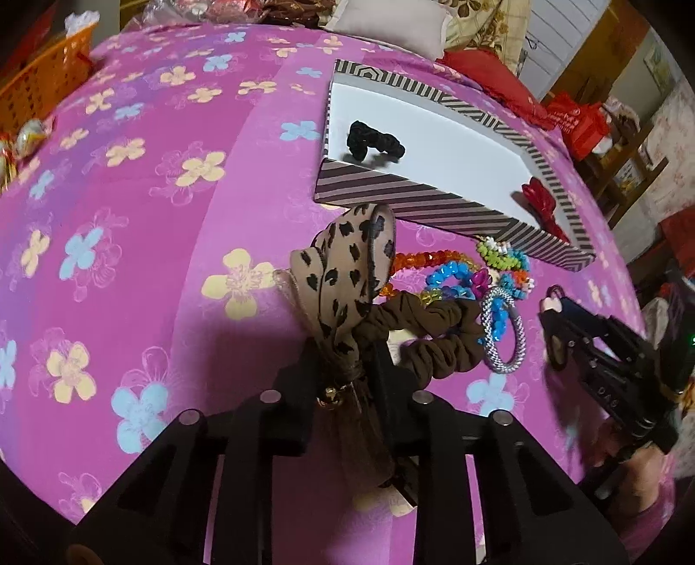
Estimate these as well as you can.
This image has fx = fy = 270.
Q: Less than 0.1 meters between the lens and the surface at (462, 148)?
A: Nope
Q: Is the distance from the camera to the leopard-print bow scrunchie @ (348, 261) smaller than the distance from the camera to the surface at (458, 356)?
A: Yep
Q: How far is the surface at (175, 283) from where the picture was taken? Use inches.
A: It's roughly 4.9 inches from the lens.
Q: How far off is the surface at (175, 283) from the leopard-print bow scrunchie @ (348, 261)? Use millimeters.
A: Around 95 millimeters.
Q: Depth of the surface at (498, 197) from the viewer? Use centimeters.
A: 24.5 centimeters.
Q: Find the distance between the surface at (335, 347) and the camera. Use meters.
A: Approximately 0.112 meters.
